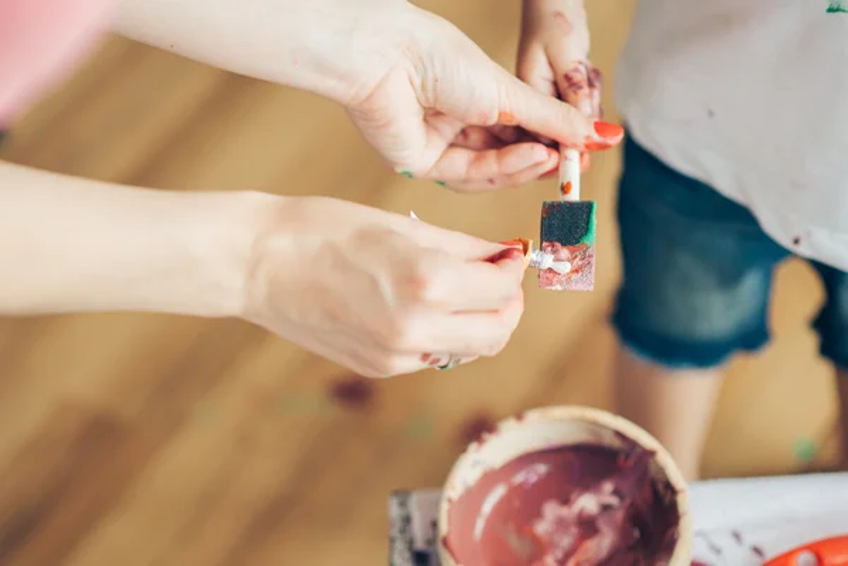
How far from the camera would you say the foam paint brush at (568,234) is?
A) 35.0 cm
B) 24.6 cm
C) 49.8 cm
A)
